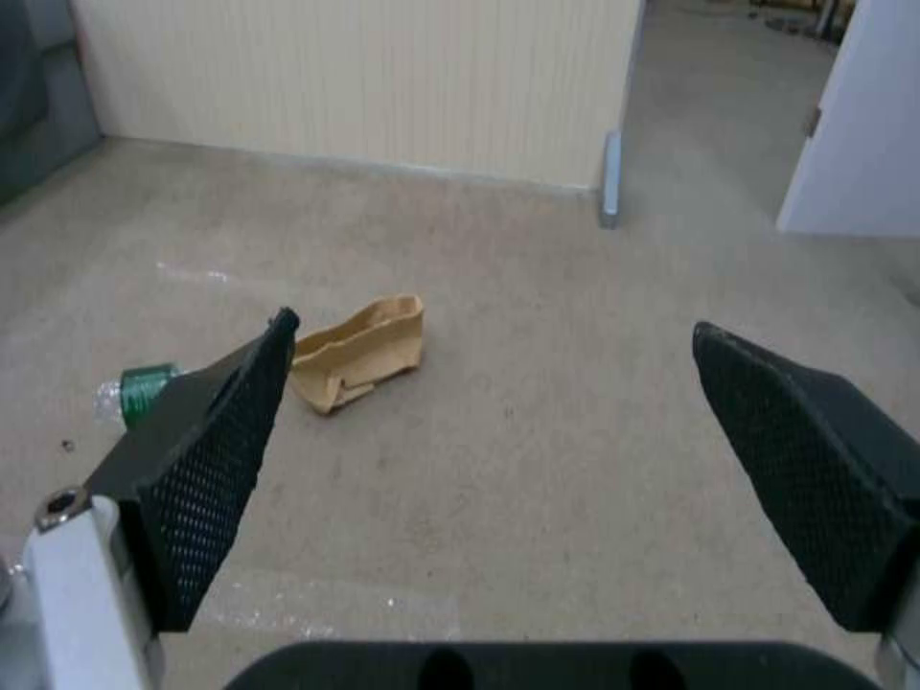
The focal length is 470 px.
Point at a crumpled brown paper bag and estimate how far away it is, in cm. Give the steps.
Location: (362, 349)
Edges: (293, 387), (423, 320)
Apparent span = √((423 - 293)² + (387 - 320)²) = 146 px
True span ≈ 18.5 cm
Depth = focal length · true span / apparent span = 470 · 18.5 / 146 = 59.6 cm
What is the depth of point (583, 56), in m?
0.972
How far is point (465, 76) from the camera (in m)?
1.011
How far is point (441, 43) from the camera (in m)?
0.985
